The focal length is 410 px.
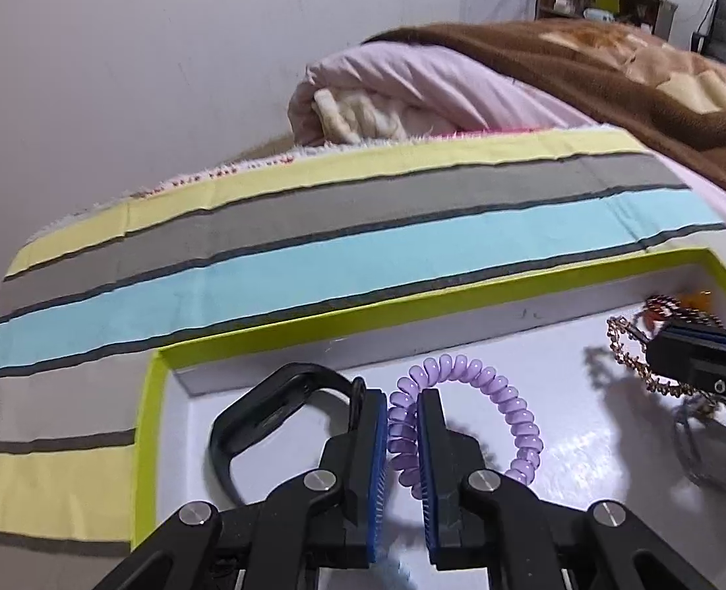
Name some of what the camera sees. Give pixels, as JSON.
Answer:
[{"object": "purple coil band", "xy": [475, 396]}, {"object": "white tray", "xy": [276, 323]}]

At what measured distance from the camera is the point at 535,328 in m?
0.175

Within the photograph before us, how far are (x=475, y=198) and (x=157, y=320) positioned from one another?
0.669ft

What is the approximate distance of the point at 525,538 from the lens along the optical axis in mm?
59

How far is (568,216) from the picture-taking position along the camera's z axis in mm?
233

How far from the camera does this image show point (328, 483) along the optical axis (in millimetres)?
80

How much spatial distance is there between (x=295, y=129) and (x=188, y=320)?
50.9 centimetres

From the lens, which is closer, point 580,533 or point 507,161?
point 580,533

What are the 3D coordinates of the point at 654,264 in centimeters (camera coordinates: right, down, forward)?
(14.4, -1.5, 16.4)

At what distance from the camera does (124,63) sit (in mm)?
785

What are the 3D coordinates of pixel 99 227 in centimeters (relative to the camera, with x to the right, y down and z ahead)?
(-20.6, -5.2, 26.4)

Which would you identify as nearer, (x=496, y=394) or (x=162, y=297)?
(x=496, y=394)

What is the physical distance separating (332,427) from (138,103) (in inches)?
43.14

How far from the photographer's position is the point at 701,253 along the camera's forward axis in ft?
0.531

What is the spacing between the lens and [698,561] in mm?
89

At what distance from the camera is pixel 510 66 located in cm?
45.9

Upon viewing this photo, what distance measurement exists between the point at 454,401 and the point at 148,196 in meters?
0.269

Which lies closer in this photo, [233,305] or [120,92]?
[233,305]
